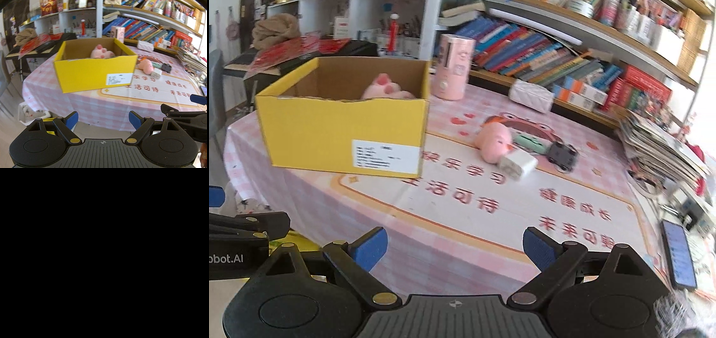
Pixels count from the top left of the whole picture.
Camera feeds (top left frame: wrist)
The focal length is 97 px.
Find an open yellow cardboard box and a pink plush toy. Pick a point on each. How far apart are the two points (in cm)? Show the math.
Open yellow cardboard box: at (90, 72), depth ~ 26.3 cm
Pink plush toy: at (101, 52), depth ~ 38.4 cm
Difference in the image plane ~ 11.1 cm
Depth difference = 38.4 - 26.3 = 12.1 cm
Total distance = sqrt(difference in the image plane**2 + depth difference**2) = sqrt(11.1**2 + 12.1**2) = 16.4 cm
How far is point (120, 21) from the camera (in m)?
0.648
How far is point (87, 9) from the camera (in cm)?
62.6
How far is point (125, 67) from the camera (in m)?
0.278
